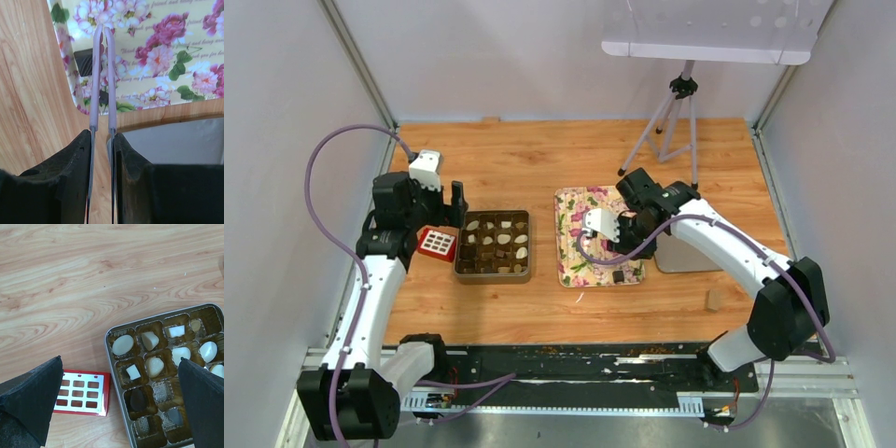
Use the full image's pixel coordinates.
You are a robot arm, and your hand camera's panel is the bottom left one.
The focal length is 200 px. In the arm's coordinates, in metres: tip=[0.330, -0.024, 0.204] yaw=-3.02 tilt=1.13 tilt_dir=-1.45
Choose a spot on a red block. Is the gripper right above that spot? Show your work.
Red block: at (80, 392)
Spot straight below the gripper: (121, 373)
Gap right in the image ≈ -0.062 m
Gap up in the image ≈ -0.027 m
Image right, in the arm's axes = (cos(yaw), sin(yaw)) = (cos(-3.02), sin(-3.02)) = (-0.993, -0.121)
Image up, in the arm's axes = (-sin(yaw), cos(yaw)) = (0.121, -0.993)
Move = gap right × image right + gap up × image up = -0.062 × (-0.993, -0.121) + (-0.027) × (0.121, -0.993) = (0.058, 0.034) m
Target = tip + move = (0.330, -0.024) + (0.058, 0.034) = (0.388, 0.010) m
Length of the move = √(0.058² + 0.034²) = 0.067 m
Lined up (within 0.02 m)? 0.067 ≥ 0.02, so no
